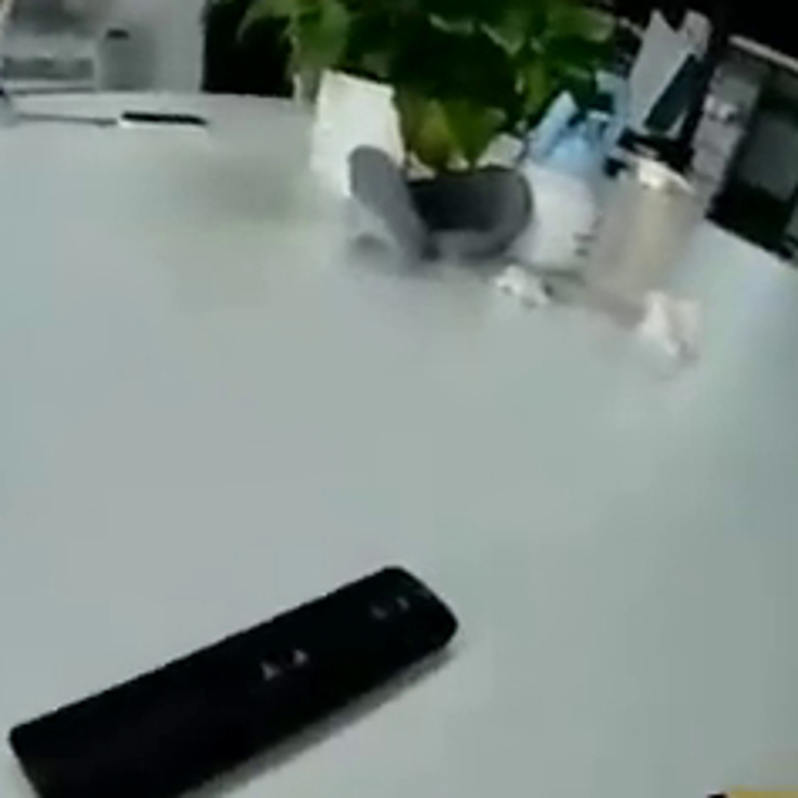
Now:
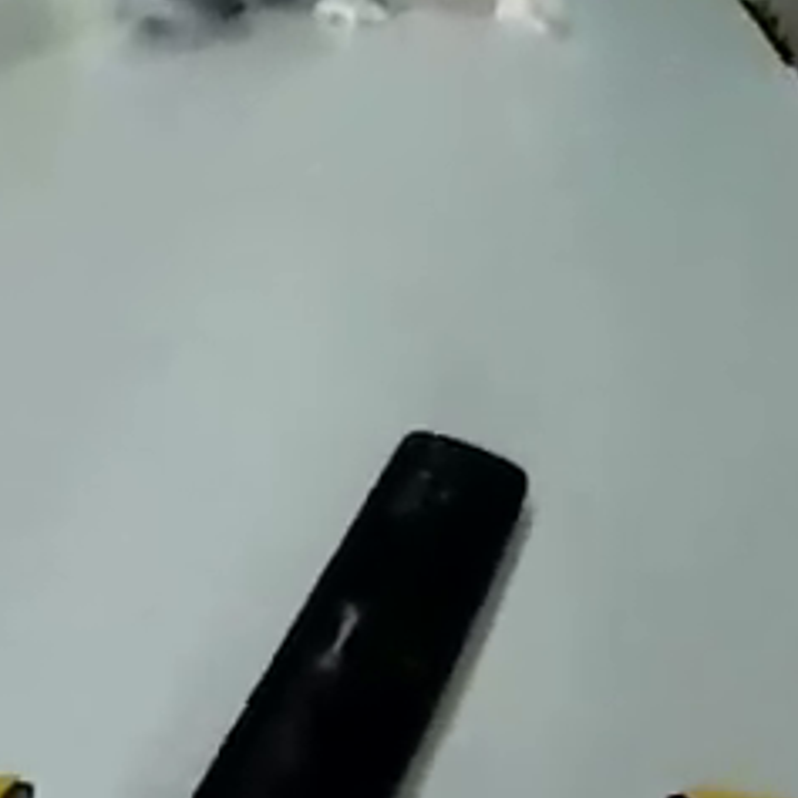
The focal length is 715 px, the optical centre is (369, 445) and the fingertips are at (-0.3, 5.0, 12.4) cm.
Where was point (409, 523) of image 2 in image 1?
[377, 624]
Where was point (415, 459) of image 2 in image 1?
[391, 585]
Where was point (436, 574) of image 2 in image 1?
[359, 650]
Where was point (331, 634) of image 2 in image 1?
[284, 659]
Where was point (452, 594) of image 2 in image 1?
[355, 670]
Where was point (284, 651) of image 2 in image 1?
[221, 647]
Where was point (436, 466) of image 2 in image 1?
[406, 596]
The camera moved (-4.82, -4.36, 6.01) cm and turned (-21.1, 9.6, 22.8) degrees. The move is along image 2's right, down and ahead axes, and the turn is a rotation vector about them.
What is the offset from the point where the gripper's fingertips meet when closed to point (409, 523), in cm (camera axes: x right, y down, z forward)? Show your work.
Match in image 1: (377, 624)
Lens distortion: small
Corrected for the turn = (377, 624) rotated by (21.1, -9.6, -22.8) degrees = (275, 370)
Disparity in y = 370 − 523 = -153 px
Pixels from centre = 370 − 445 = -75 px
Depth = (focal length × move down − pixels from centre × move ahead) ÷ disparity = (715 × (-4.36) − (-75) × 6.01) ÷ (-153) = (-3117.4 − (-450.75)) ÷ (-153) = -2666.65 ÷ (-153) = 17.4 cm
Right of the camera = (x − centre x) × depth ÷ focal length = (409 − 369) × 17.4 ÷ 715 = 1.0 cm
Down from the camera = (y − centre y) × depth ÷ focal length = (523 − 445) × 17.4 ÷ 715 = 1.9 cm
From the fingertips = (right, down, depth) − fingertips = (1.0, 1.9, 17.4) − (-0.3, 5.0, 12.4) = (1.3, -3.1, 5.0) cm
If I closed now, would that point be between the fingertips? no
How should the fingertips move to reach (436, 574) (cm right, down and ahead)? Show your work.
Match in image 1: (359, 650)
Lens distortion: small
Corrected for the turn = (359, 650) rotated by (21.1, -9.6, -22.8) degrees = (269, 400)
Disparity in y = 400 − 574 = -174 px
Pixels from centre = 400 − 445 = -45 px
Depth = (focal length × move down − pixels from centre × move ahead) ÷ disparity = (715 × (-4.36) − (-45) × 6.01) ÷ (-174) = (-3117.4 − (-270.45)) ÷ (-174) = -2846.95 ÷ (-174) = 16.4 cm
Right of the camera = (x − centre x) × depth ÷ focal length = (436 − 369) × 16.4 ÷ 715 = 1.5 cm
Down from the camera = (y − centre y) × depth ÷ focal length = (574 − 445) × 16.4 ÷ 715 = 3.0 cm
From the fingertips = (right, down, depth) − fingertips = (1.5, 3.0, 16.4) − (-0.3, 5.0, 12.4) = (1.8, -2.0, 4.0) cm
If I closed now, would that point be between the fingertips? no
